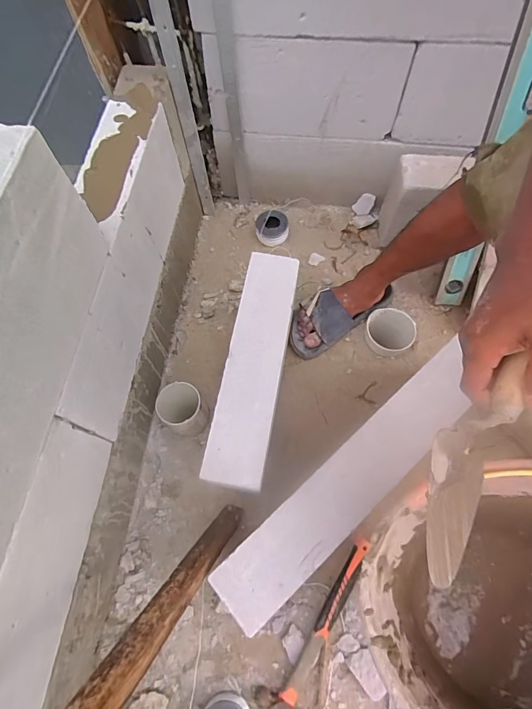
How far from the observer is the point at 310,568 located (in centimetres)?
56.9

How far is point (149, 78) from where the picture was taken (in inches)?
30.13

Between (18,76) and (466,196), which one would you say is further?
(18,76)

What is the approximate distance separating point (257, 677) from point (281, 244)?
955 mm

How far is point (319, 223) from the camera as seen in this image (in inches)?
42.43

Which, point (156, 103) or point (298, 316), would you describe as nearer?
point (156, 103)

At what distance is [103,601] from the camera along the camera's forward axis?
2.310ft

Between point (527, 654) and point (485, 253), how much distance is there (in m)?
0.714

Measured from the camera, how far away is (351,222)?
107.5 centimetres

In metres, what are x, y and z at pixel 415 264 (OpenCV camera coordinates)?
(0.293, -0.177, 0.762)

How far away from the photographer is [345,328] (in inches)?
35.88

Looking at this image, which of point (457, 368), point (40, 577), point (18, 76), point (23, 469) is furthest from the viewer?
point (18, 76)

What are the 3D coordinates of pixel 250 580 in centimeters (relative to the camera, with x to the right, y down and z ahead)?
(-2.2, 33.0, 56.7)

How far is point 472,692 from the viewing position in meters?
0.499

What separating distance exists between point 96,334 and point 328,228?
73.0cm

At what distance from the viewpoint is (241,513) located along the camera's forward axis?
2.610ft

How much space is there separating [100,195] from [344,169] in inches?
24.18

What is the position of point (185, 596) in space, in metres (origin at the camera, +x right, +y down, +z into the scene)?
(-0.109, 0.325, 0.522)

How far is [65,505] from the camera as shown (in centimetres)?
55.7

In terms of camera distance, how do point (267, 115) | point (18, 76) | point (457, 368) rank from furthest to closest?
point (18, 76) → point (267, 115) → point (457, 368)

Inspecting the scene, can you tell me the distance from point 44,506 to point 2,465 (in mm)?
112

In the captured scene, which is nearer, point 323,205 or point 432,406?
point 432,406

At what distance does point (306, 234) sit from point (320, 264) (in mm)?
107
